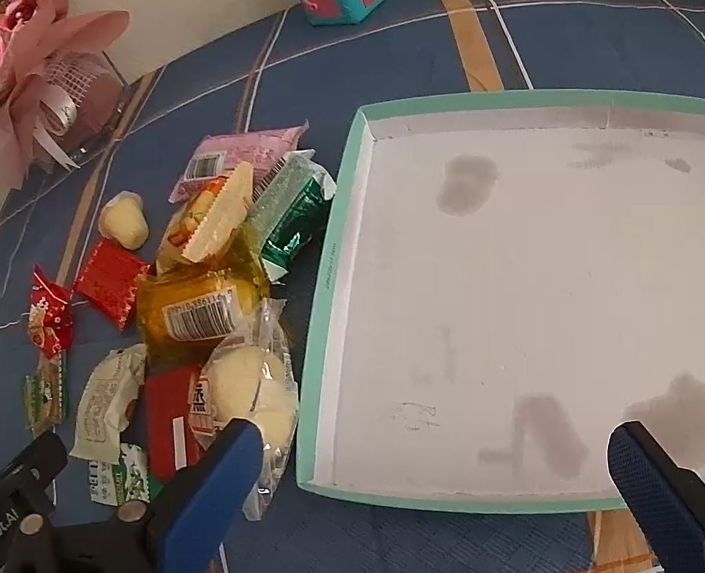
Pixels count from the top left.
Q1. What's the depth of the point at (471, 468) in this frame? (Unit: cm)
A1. Depth: 17.2 centimeters.

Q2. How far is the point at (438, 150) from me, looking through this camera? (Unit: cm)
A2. Depth: 25.6 centimeters.

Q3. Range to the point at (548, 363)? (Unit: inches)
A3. 7.1 inches, roughly.

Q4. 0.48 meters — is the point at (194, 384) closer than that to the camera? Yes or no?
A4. Yes.

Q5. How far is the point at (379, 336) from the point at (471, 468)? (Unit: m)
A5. Around 0.081 meters, point to point.

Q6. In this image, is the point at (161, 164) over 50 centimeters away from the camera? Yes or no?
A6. No.

